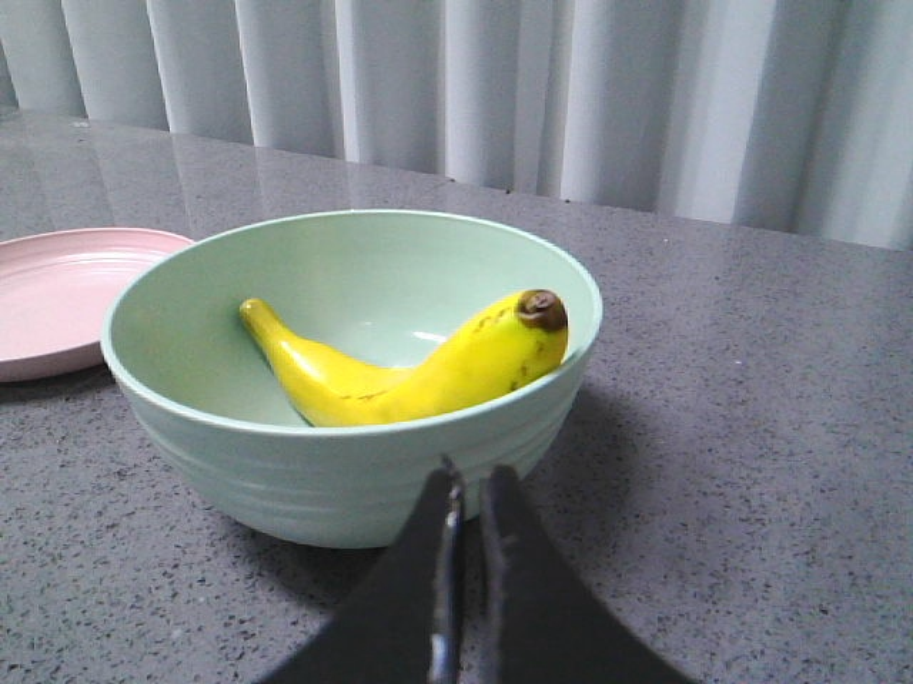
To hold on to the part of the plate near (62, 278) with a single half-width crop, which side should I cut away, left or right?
Right
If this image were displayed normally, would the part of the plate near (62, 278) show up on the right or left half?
Left
